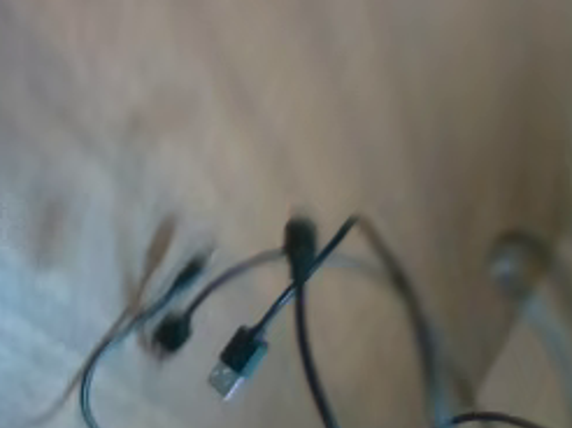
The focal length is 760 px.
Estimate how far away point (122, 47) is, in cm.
26.4
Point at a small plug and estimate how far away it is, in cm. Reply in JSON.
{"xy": [245, 352], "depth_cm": 42.0}
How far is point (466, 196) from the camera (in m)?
0.620
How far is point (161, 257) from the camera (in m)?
0.331
